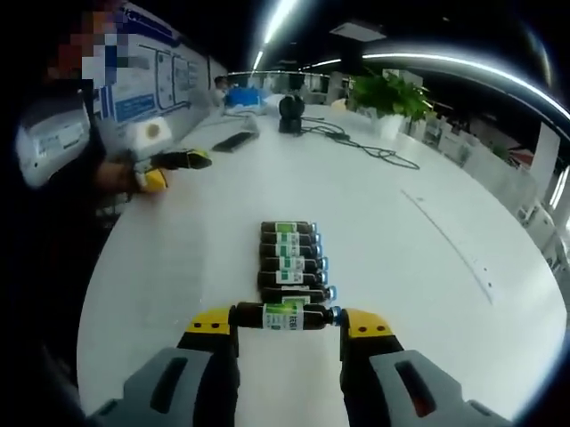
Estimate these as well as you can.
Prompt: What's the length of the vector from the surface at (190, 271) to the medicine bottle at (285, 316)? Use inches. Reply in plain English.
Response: Just about 5.8 inches.

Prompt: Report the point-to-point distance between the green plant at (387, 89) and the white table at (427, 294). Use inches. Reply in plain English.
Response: I get 30.3 inches.

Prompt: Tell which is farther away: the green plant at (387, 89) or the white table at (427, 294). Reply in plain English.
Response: The green plant, it's more distant.

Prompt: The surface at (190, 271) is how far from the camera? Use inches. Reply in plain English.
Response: Roughly 7.3 inches.

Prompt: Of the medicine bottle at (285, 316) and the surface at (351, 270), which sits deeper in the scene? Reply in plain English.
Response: The farther one is the surface at (351, 270).

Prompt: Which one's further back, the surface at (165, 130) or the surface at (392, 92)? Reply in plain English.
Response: The surface at (392, 92) is further away.

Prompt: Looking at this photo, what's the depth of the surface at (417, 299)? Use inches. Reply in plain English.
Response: The camera is 6.7 inches from the surface at (417, 299).

